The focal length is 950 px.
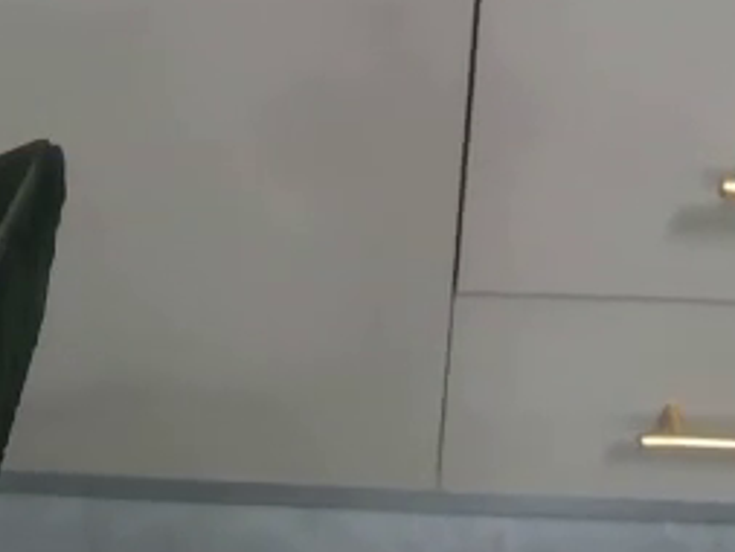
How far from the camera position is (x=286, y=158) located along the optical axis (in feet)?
1.606

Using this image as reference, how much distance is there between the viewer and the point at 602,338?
1.897ft

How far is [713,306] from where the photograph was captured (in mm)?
557

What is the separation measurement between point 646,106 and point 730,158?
5.7 cm

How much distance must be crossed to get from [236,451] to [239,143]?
28.4 cm

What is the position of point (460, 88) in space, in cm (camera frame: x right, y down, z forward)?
(4.6, -9.1, 45.4)

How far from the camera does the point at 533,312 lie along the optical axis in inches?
22.18

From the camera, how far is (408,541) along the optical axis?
2.373 feet

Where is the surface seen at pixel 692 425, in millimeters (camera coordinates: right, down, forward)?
(215, 98, 638)

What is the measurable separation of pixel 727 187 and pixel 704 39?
0.267 ft

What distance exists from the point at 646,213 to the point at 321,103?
0.603 ft

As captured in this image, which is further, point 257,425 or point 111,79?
point 257,425

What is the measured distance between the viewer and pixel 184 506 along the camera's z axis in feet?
2.462

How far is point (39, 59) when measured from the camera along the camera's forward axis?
17.89 inches

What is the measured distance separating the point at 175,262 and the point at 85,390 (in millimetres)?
153

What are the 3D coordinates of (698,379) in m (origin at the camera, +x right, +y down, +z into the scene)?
(0.208, 0.064, 0.603)

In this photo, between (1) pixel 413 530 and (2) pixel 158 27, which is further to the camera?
(1) pixel 413 530

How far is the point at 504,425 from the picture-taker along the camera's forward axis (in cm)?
64.6

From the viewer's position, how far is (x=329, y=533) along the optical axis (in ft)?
2.404

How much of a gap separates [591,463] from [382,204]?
0.277 m
